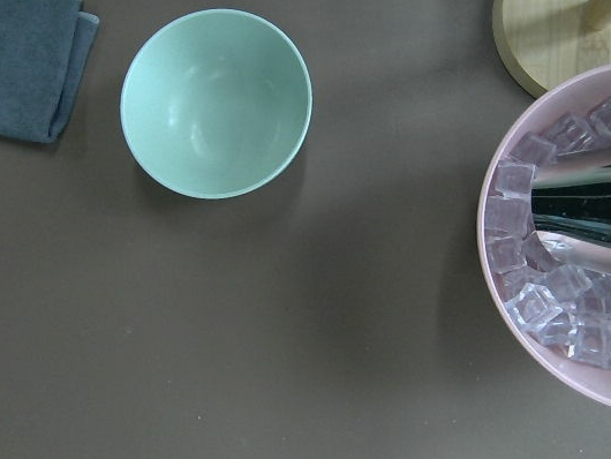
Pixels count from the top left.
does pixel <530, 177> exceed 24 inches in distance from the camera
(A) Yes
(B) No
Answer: B
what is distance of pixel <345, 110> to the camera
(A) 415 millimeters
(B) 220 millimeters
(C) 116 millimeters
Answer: A
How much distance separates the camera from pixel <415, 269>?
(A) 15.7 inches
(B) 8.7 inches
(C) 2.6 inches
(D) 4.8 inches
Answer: A
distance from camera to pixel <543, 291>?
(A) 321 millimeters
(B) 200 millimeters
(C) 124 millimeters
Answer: A
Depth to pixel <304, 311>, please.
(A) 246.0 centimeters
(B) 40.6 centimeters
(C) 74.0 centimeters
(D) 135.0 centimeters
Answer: B
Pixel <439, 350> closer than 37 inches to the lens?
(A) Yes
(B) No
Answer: A
